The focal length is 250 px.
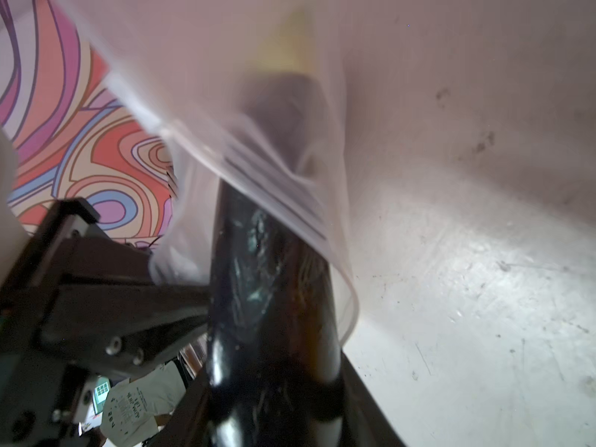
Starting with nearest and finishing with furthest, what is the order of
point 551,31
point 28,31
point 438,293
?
1. point 551,31
2. point 438,293
3. point 28,31

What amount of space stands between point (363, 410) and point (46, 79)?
0.605 m

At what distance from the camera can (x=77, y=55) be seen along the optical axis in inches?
15.60

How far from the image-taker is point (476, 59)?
11.8cm

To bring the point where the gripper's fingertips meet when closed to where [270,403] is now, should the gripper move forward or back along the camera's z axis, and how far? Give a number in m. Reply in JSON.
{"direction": "back", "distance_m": 0.031}

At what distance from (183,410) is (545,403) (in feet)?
0.561

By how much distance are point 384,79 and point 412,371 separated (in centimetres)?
18.6

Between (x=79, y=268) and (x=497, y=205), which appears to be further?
(x=497, y=205)

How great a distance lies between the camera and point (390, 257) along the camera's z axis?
0.180 metres

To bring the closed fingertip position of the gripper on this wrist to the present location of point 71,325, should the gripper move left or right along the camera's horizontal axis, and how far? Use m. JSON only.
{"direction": "left", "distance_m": 0.084}

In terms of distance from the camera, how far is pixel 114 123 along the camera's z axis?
0.470 meters

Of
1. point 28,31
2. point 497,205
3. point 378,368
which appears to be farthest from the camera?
point 28,31

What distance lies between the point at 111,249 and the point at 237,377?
0.093 meters

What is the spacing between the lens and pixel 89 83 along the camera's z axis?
422 mm

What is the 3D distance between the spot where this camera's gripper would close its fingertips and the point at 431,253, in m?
0.111

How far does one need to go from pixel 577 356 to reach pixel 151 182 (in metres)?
0.663

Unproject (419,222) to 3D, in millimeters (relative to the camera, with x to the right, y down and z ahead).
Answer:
(73, 0, 157)

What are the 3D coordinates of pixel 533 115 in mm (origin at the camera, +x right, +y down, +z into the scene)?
(96, -41, 110)

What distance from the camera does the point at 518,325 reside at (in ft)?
0.438

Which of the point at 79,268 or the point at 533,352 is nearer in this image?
the point at 79,268

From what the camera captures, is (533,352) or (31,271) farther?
(533,352)

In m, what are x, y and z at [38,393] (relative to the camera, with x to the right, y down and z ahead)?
(-0.102, 0.062, 0.090)

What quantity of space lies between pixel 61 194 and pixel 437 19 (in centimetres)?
63.7

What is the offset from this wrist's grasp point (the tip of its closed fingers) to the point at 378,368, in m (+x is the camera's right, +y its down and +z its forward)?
(0.073, 0.063, 0.121)

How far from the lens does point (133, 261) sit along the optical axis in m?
0.116

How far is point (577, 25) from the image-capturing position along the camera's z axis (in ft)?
0.315

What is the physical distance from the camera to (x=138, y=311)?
0.104m
